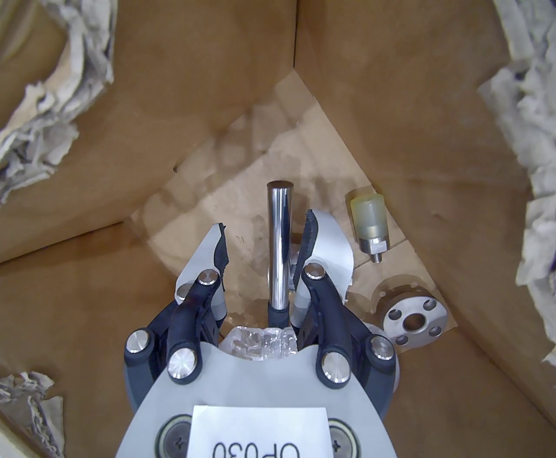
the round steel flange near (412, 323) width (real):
58 mm
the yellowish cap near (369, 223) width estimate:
27 mm
